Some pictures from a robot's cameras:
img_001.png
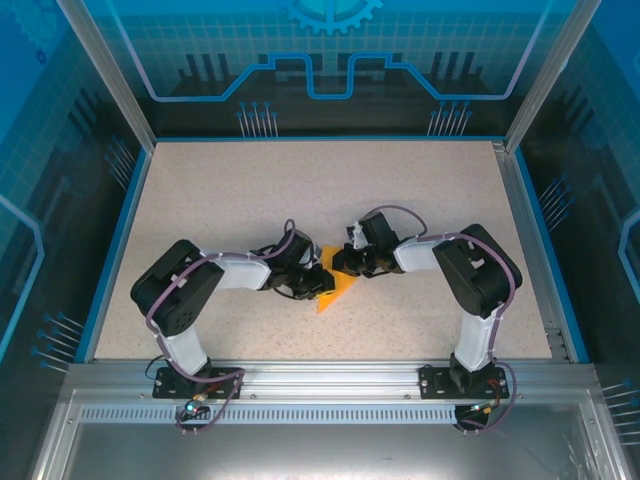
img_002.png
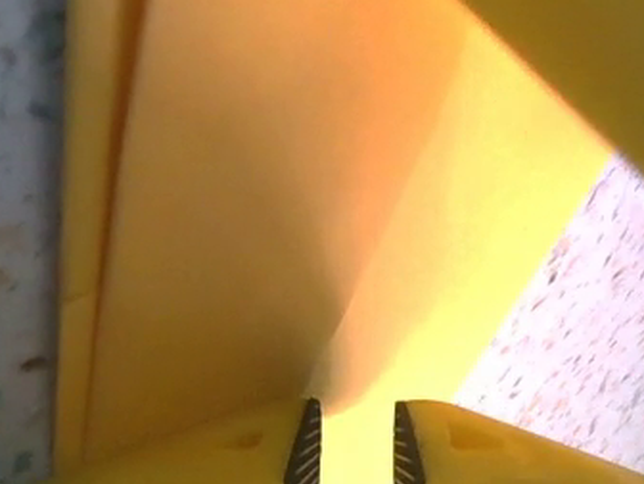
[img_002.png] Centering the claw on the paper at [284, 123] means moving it 0.007 m left and 0.043 m up.
